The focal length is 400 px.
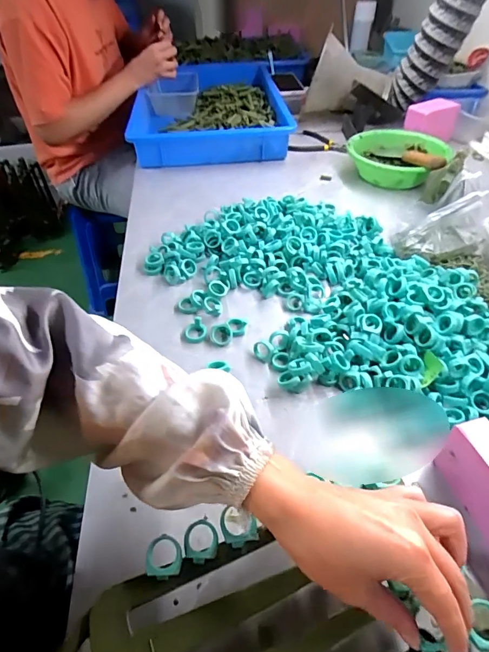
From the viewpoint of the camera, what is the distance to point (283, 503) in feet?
0.85

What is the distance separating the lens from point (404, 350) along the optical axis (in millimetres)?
463

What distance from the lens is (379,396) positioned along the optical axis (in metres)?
0.45

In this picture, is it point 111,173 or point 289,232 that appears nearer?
point 289,232

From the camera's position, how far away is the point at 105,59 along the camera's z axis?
1207 millimetres

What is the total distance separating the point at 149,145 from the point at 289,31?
2.769 ft

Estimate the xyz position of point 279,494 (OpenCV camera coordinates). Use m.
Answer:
(0.023, 0.110, 0.262)

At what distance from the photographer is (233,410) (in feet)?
0.90

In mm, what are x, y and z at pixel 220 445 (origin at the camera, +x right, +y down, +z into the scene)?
(-16, 78, 261)

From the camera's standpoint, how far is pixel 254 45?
1316mm

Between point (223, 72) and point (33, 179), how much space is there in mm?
1256

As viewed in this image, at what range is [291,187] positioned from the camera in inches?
31.95

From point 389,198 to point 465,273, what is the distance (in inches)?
12.15

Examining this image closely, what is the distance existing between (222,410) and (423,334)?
0.30 m

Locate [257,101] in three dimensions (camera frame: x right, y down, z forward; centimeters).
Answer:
(3.5, -62.0, 109.0)

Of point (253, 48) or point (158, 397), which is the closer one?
point (158, 397)

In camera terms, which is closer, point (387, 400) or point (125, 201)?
point (387, 400)

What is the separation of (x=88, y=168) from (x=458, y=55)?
1040mm

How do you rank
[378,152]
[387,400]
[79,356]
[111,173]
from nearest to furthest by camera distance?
[79,356] → [387,400] → [378,152] → [111,173]

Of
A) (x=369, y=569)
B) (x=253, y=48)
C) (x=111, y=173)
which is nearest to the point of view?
(x=369, y=569)

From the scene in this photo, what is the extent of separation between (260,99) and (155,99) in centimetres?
31.7

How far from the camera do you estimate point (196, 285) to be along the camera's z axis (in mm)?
616

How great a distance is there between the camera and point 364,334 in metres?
0.49
